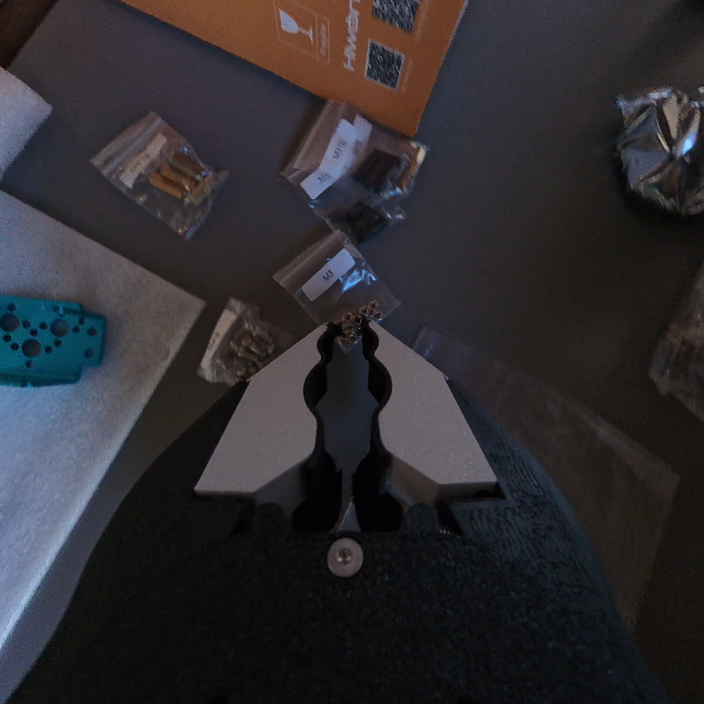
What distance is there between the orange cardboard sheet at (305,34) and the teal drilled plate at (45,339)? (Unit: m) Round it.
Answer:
0.18 m
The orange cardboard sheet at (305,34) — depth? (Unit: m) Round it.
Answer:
0.13 m
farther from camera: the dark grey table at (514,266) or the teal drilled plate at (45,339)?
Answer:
the dark grey table
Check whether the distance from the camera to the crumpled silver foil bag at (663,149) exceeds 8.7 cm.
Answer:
yes
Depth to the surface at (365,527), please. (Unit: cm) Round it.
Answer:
15 cm
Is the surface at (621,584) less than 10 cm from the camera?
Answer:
no
